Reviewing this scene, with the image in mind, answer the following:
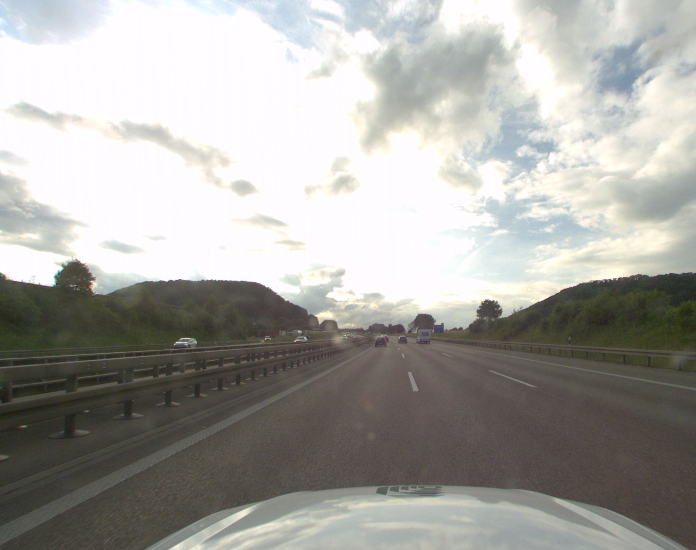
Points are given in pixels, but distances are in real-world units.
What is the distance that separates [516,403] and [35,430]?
28.3ft

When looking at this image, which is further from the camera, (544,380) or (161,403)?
(544,380)

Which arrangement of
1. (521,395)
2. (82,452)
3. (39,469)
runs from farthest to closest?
(521,395) > (82,452) > (39,469)

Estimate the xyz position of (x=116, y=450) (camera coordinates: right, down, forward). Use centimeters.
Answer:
(-314, 240, 578)

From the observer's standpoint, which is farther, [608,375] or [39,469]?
[608,375]

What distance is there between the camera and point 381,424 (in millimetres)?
6606

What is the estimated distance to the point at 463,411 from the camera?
7374 mm

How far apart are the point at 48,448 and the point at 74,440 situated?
442 millimetres

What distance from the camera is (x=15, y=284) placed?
52.0 metres

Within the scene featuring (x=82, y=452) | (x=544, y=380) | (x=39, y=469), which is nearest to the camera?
(x=39, y=469)

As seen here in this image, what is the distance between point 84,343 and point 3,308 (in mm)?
8352

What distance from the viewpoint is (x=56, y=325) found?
44969 millimetres

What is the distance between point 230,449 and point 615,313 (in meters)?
34.1

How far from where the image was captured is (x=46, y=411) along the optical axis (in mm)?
5817

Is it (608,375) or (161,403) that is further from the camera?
(608,375)

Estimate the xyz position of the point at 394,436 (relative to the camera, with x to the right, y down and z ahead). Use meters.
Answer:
(0.71, 2.38, 5.75)

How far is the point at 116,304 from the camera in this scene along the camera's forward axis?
5879 centimetres

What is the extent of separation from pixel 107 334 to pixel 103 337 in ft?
5.43

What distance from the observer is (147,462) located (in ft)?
16.4

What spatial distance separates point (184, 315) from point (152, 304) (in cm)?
1449

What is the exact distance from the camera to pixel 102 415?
8038 mm

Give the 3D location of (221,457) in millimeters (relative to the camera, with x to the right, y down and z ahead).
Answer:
(-1572, 2294, 5119)

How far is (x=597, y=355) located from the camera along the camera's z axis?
22284mm
